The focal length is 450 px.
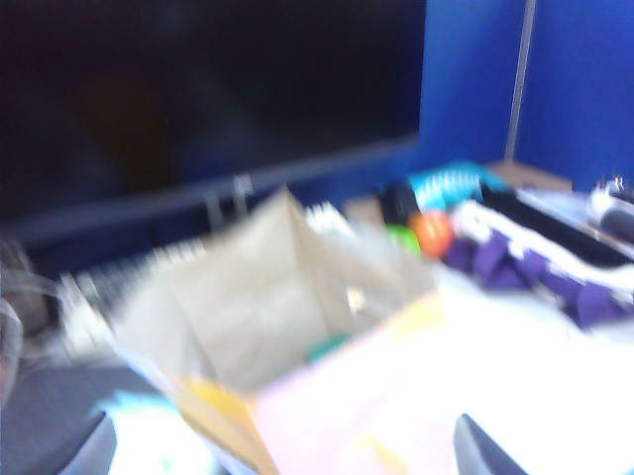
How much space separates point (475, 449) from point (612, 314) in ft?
1.90

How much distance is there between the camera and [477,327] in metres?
0.58

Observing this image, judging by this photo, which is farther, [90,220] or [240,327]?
[90,220]

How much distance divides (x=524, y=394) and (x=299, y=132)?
1.389 feet

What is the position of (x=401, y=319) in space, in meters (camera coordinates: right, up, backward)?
(0.033, -0.034, -0.192)

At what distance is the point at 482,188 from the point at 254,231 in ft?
1.92

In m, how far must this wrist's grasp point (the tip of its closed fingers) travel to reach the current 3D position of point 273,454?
0.11

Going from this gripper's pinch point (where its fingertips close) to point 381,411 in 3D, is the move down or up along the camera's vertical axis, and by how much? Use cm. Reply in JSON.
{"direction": "down", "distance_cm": 4.4}

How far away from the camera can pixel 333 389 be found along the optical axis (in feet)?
0.62

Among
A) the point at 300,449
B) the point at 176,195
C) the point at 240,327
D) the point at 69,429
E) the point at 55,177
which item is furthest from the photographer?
the point at 176,195

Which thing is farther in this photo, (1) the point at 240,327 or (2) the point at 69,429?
(2) the point at 69,429

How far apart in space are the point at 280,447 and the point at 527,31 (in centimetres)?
96.3

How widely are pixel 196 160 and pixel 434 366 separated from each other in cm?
43.7

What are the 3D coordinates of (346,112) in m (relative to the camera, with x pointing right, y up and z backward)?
(0.030, 0.181, -0.643)

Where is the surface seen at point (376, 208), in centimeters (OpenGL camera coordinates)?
(9.7, 5.7, -84.4)

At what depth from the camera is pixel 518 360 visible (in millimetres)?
526

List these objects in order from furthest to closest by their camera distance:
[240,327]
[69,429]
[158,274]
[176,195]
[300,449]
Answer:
[176,195] → [69,429] → [240,327] → [158,274] → [300,449]

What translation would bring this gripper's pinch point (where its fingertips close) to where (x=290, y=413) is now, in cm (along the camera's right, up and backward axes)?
(-0.5, -3.4, -8.9)

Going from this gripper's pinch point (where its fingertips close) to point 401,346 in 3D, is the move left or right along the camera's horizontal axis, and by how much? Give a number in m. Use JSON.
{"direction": "right", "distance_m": 0.043}

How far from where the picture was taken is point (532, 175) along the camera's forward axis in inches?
38.15

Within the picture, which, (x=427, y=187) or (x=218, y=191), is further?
(x=427, y=187)

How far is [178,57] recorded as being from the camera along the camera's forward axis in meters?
0.51

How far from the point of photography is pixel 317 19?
0.56 metres

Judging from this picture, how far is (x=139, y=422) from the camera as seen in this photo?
40.3 cm

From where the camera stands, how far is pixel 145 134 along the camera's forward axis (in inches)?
20.60

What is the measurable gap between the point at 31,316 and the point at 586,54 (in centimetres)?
98.4

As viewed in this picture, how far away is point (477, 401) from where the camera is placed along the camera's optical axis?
1.568 feet
